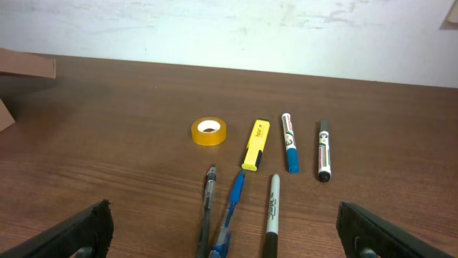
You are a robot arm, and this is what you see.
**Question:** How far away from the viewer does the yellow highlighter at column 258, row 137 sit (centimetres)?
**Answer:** 36.5 centimetres

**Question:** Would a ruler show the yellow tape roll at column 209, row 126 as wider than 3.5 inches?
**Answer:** no

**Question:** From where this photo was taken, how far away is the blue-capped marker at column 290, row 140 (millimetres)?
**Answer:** 356 millimetres

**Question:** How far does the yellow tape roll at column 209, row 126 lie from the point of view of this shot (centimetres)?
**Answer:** 38.3 centimetres

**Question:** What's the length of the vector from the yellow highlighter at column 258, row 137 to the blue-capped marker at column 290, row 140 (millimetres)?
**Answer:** 48 millimetres

